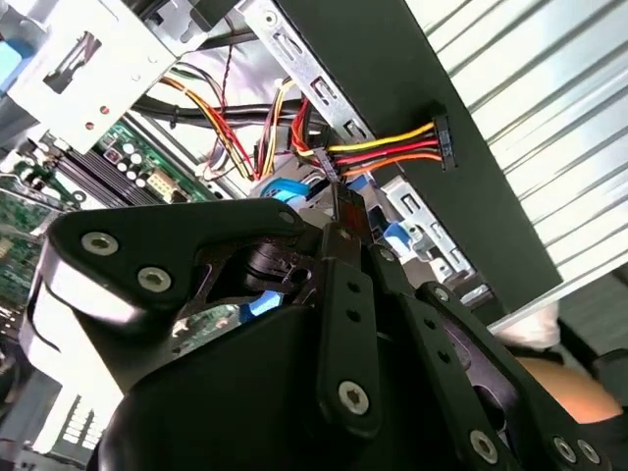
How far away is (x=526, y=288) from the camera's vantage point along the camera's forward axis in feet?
0.729

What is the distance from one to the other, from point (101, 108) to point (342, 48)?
3.94 inches

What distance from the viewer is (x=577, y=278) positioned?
18.45 inches

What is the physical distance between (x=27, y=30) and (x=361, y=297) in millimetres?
153

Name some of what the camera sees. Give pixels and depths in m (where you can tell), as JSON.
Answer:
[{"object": "cable", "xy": [388, 152]}, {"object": "small black plug", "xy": [446, 142], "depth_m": 0.151}]

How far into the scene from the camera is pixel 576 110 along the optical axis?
1.154ft

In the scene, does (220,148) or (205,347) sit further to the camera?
(220,148)

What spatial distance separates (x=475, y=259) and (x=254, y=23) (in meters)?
0.155

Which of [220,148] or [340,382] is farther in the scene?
[220,148]

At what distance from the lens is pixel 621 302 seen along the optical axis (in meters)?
1.303

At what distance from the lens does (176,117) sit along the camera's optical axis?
26.3 centimetres

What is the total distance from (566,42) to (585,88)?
1.94 inches

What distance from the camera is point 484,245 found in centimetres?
20.2

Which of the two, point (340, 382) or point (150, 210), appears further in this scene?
point (150, 210)

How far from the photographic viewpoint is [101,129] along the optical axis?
162 millimetres

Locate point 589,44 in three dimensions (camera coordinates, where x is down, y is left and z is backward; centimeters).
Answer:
(-15.8, -23.1, -32.0)

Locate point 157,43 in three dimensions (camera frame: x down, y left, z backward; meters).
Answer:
(-0.072, 0.059, -0.147)

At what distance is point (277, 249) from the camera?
11.0 cm
